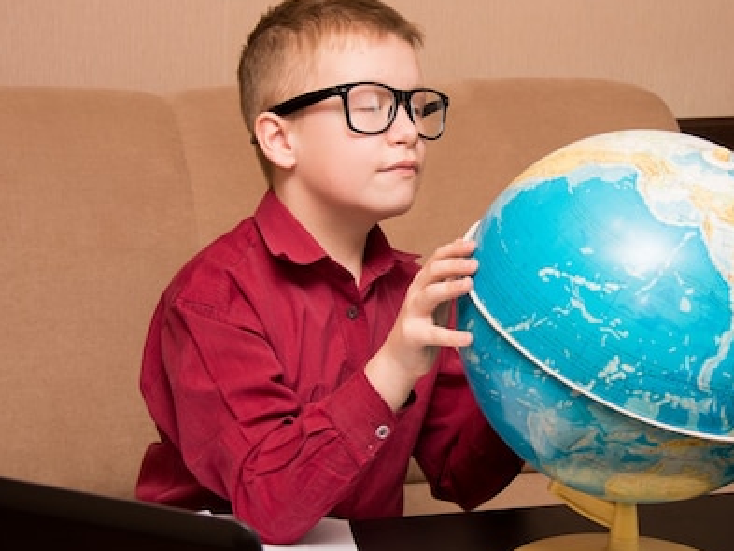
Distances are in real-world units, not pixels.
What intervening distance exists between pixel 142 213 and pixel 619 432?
4.59ft

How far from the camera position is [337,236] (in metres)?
1.99

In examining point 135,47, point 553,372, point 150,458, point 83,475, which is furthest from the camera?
point 135,47

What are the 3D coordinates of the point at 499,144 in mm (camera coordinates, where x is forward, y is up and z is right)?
(2877, 261, 265)

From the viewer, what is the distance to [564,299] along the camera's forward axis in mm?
1401

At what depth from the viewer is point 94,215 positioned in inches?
102

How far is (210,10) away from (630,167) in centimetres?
186

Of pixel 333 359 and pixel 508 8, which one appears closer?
pixel 333 359

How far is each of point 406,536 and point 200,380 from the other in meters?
0.33

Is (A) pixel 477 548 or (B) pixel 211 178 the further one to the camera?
(B) pixel 211 178

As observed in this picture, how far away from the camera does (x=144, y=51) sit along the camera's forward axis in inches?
123

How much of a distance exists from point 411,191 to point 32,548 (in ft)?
3.24

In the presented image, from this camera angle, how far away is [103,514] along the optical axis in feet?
3.08

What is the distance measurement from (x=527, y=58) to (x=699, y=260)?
2089 mm

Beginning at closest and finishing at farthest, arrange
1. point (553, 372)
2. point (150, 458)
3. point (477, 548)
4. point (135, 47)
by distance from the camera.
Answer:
point (553, 372)
point (477, 548)
point (150, 458)
point (135, 47)

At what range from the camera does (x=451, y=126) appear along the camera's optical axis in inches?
113

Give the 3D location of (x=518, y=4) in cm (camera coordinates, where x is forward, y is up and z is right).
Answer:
(337, 64, 35)

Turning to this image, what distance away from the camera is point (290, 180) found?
1.99 meters

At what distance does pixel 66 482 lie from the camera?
254 centimetres

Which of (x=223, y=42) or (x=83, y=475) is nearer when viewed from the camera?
(x=83, y=475)

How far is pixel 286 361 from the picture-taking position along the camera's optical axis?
1950 millimetres

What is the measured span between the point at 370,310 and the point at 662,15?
1.76 metres

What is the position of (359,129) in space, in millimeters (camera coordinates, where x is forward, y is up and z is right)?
(1858, 187, -10)
